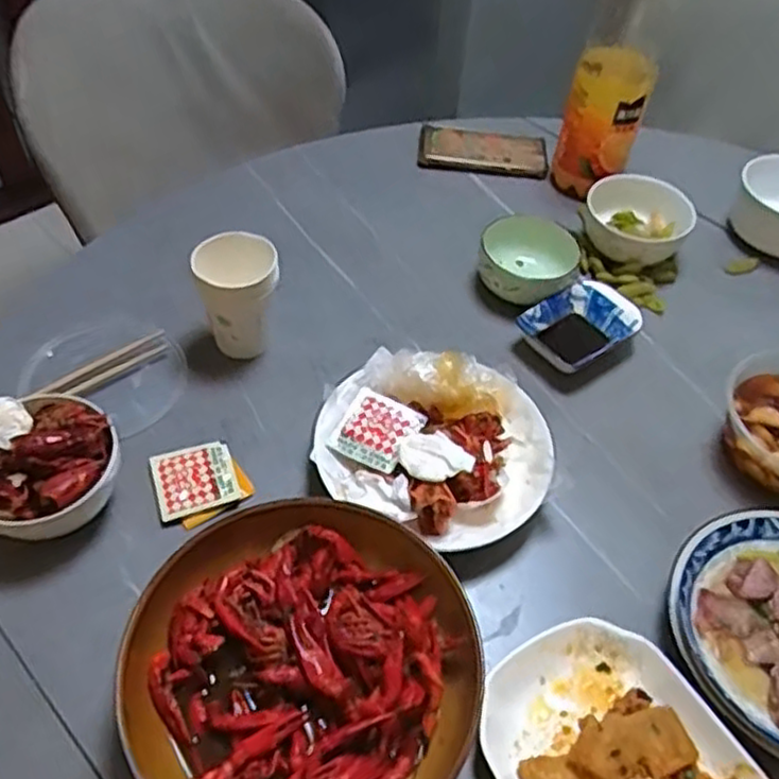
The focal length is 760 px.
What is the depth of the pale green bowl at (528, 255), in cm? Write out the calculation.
Edges: (477, 260), (579, 260)
Real size ≈ 10.8 cm
Apparent size = 579 − 477 = 102 px
Depth = focal length × real size / apparent size = 760 × 10.8 / 102 = 80.5 cm
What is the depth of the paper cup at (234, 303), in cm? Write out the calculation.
Edges: (235, 231), (235, 359)
Real size ≈ 11.9 cm
Apparent size = 359 − 231 = 128 px
Depth = focal length × real size / apparent size = 760 × 11.9 / 128 = 70.7 cm
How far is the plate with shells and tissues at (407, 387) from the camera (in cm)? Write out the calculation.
Edges: (310, 452), (554, 452)
Real size ≈ 20.8 cm
Apparent size = 554 − 310 = 244 px
Depth = focal length × real size / apparent size = 760 × 20.8 / 244 = 64.8 cm
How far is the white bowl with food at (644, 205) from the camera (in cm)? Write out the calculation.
Edges: (582, 220), (696, 220)
Real size ≈ 12.9 cm
Apparent size = 696 − 582 = 114 px
Depth = focal length × real size / apparent size = 760 × 12.9 / 114 = 86.0 cm
